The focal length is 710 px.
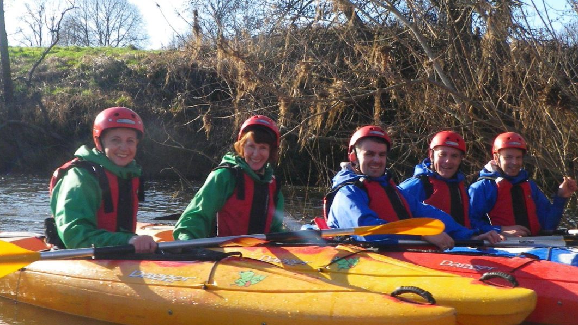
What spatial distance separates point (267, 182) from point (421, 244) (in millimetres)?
1138

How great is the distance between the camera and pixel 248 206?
4.82m

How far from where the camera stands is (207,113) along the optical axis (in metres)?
8.11

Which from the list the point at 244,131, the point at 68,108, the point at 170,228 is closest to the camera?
the point at 244,131

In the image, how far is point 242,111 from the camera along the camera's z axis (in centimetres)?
803

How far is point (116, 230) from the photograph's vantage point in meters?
4.68

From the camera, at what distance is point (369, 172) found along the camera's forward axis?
4976mm

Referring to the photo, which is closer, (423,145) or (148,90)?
(423,145)

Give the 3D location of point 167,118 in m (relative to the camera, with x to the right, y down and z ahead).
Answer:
(-2.69, -0.98, 15.77)

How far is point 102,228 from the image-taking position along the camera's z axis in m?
4.56

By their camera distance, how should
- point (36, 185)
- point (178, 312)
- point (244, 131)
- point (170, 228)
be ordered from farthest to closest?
1. point (36, 185)
2. point (170, 228)
3. point (244, 131)
4. point (178, 312)

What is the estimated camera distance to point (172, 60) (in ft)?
52.6

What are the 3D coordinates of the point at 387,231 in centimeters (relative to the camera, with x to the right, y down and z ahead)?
(64, 45, 460)

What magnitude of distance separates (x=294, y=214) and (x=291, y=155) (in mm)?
3452

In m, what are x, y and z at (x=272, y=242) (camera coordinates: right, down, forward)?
(-0.11, 0.53, 4.68)

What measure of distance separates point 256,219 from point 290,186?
19.7 feet

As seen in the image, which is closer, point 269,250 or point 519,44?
point 269,250

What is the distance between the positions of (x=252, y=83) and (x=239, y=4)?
8.62ft

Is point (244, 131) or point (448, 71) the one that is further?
point (448, 71)

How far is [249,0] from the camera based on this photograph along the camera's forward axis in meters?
9.79

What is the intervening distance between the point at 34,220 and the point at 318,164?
3624mm

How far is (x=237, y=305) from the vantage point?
3.80 metres

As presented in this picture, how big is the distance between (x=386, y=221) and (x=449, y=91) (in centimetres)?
280
